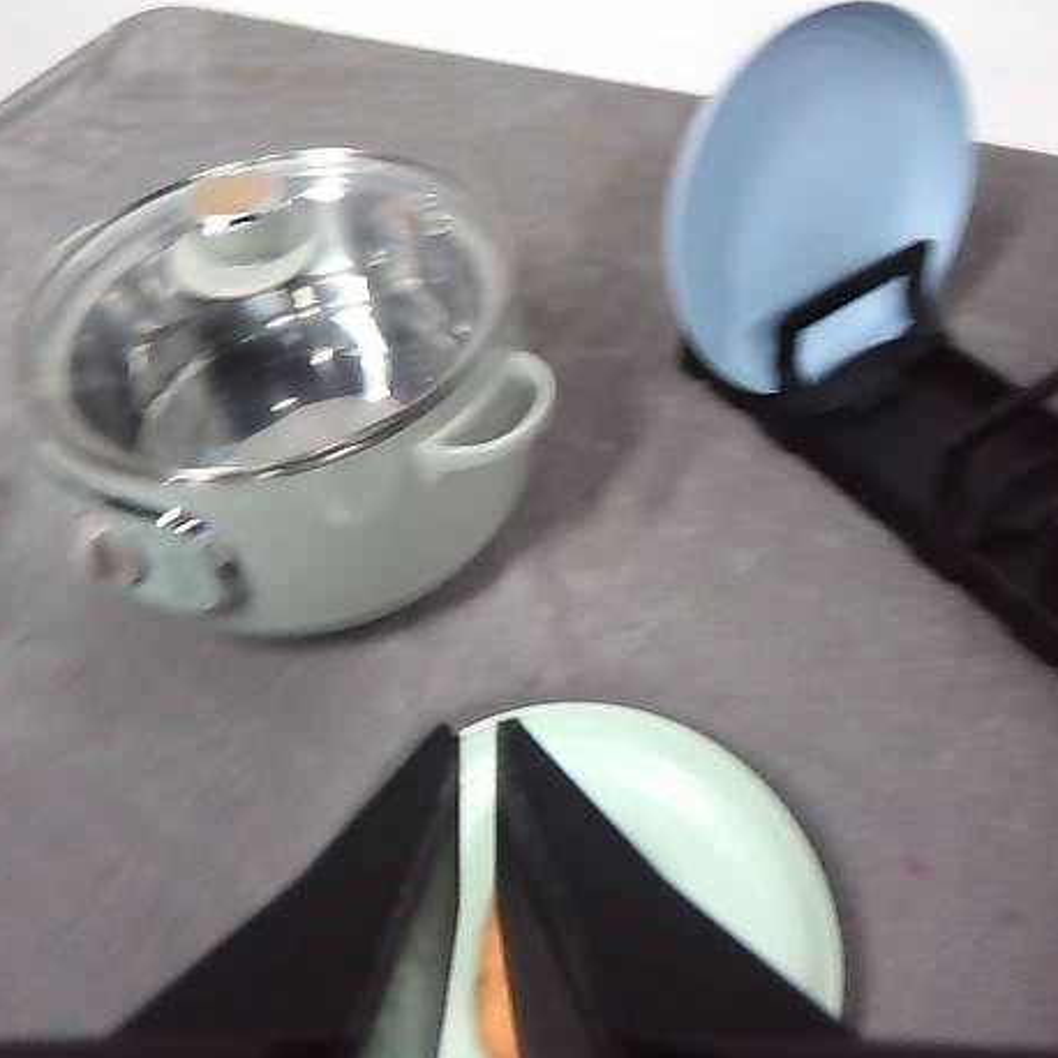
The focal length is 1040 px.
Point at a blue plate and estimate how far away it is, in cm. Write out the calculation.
Position in the image: (828, 158)
Endpoints: (670, 280), (962, 89)
Span in the image = sqrt((962 - 670)^2 + (280 - 89)^2) = 349 px
Real span: about 19.5 cm
Depth = focal length * real span / span in the image = 1040 * 19.5 / 349 = 58.1 cm
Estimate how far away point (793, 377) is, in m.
0.571
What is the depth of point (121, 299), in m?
0.553
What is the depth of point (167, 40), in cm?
100.4
